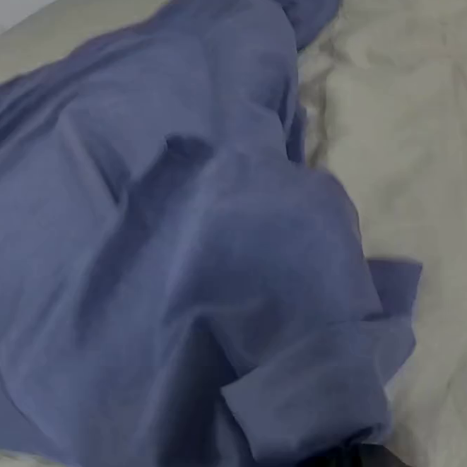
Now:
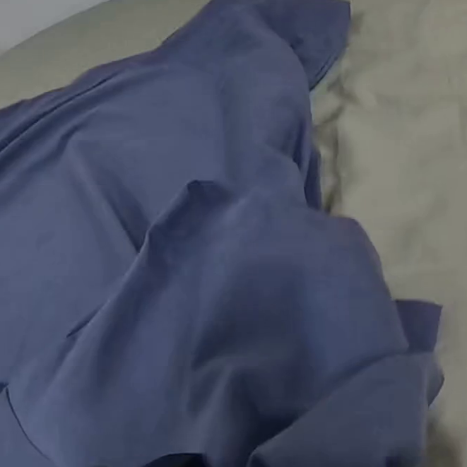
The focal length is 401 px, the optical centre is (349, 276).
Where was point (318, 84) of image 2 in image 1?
[309, 45]
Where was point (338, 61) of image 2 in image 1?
[331, 23]
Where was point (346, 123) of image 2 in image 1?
[335, 81]
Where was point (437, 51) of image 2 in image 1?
[433, 11]
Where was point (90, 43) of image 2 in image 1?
[87, 15]
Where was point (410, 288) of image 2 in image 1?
[391, 245]
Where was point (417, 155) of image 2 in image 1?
[405, 113]
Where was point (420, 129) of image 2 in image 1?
[410, 88]
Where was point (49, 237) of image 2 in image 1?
[43, 206]
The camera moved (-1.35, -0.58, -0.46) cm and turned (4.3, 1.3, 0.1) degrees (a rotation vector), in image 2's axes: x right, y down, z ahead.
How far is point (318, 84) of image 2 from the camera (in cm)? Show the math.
Match in image 1: (309, 45)
Lens distortion: too large to triangulate
Depth ≈ 29.8 cm
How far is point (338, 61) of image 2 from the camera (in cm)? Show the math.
Match in image 1: (331, 23)
Lens distortion: too large to triangulate
Depth ≈ 32.0 cm
